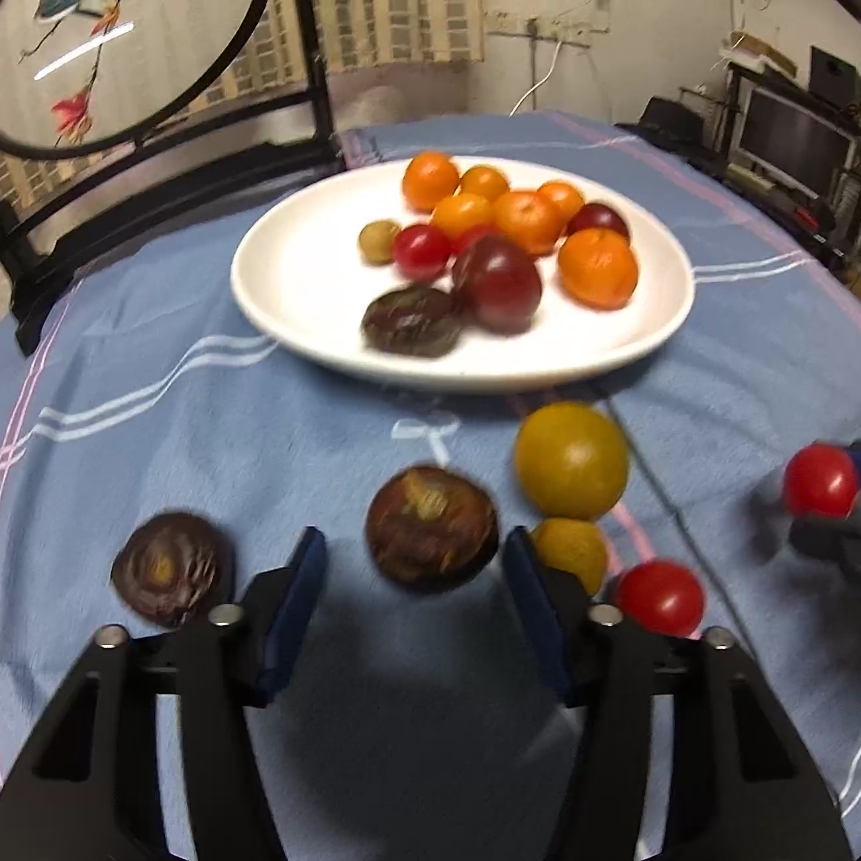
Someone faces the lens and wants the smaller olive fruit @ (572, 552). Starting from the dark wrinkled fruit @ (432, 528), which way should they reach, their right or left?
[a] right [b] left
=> [b] left
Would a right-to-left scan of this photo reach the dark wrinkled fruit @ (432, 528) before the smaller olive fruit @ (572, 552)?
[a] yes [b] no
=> [b] no
